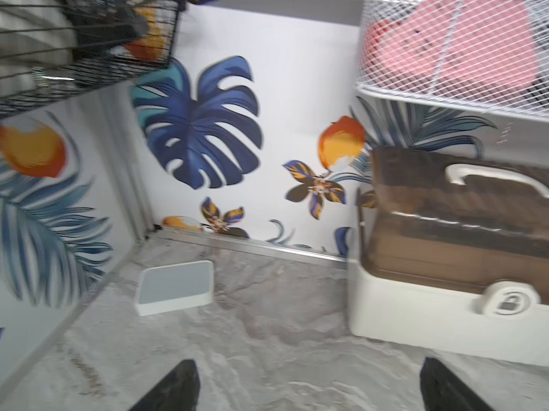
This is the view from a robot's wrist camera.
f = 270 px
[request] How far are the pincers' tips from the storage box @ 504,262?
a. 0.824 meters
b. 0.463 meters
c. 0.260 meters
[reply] c.
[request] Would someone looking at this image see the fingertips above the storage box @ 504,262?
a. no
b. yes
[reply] a.
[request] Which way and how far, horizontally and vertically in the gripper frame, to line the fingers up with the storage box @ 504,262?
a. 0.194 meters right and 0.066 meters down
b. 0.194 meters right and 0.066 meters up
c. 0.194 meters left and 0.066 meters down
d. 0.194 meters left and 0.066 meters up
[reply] a.
